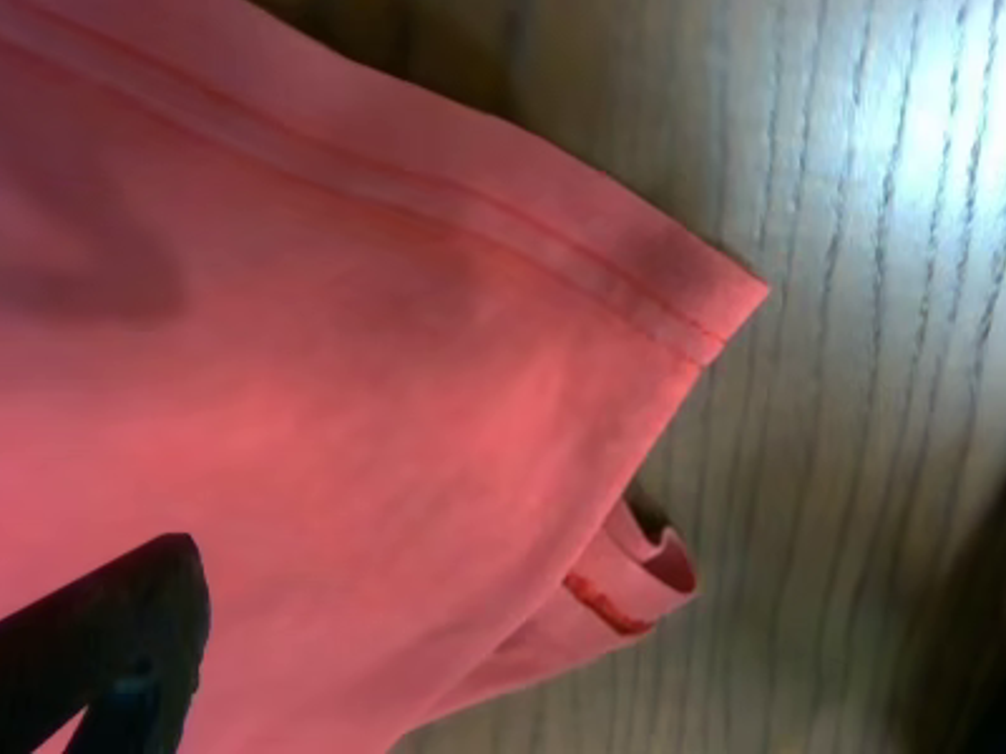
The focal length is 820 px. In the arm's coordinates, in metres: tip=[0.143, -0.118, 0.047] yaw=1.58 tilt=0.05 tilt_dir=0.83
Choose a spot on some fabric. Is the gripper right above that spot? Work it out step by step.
Fabric: pixel (230, 300)
Where the gripper would land: (589, 352)
Gap right in the image ~ -0.061 m
Gap up in the image ~ 0.012 m
Image right, in the arm's axes = (cos(yaw), sin(yaw)) = (cos(1.58), sin(1.58)) = (-0.009, 1.000)
Image up, in the arm's axes = (-sin(yaw), cos(yaw)) = (-1.000, -0.009)
Move = gap right * image right + gap up * image up = -0.061 * (-0.009, 1.000) + 0.012 * (-1.000, -0.009) = (-0.011, -0.061) m
Target = tip + move = (0.143, -0.118) + (-0.011, -0.061) = (0.132, -0.179) m
Distance to move = sqrt((-0.011)**2 + (-0.061)**2) = 0.062 m
Lined up (within 0.02 m)? 0.062 >= 0.02, so no
